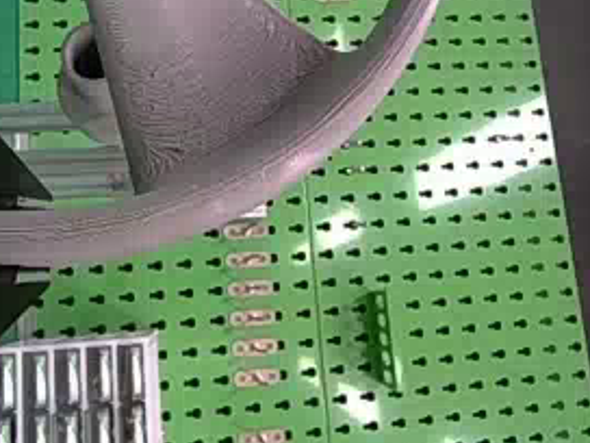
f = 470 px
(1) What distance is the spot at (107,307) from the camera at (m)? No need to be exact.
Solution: approx. 0.75 m
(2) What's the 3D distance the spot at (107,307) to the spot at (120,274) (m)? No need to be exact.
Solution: approx. 0.06 m
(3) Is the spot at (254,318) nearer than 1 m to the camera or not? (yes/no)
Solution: yes
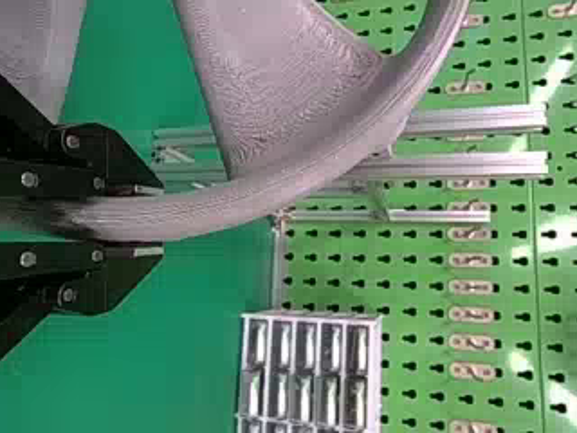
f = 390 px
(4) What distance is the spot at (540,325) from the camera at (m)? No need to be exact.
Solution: approx. 0.65 m
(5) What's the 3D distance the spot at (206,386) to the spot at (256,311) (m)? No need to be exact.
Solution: approx. 0.19 m
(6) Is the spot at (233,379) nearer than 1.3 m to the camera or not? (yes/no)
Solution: yes
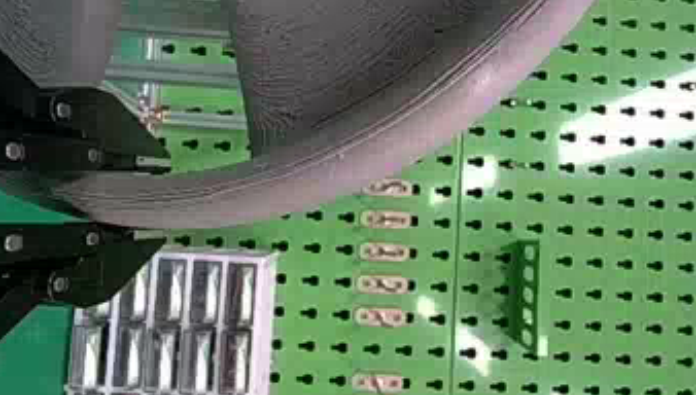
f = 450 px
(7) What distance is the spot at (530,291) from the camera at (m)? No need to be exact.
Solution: approx. 0.65 m
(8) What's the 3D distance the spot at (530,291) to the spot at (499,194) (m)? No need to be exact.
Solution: approx. 0.16 m
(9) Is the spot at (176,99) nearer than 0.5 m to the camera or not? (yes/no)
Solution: no
